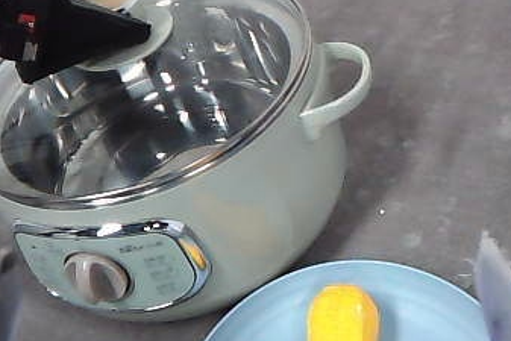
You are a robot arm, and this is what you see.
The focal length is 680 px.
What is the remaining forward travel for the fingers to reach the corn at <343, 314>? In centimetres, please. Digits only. 21.3
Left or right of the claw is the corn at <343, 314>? right
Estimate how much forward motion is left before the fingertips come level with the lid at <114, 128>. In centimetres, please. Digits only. 40.8
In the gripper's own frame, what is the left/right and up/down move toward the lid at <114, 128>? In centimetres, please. 11.3 to the left, then 12.3 down
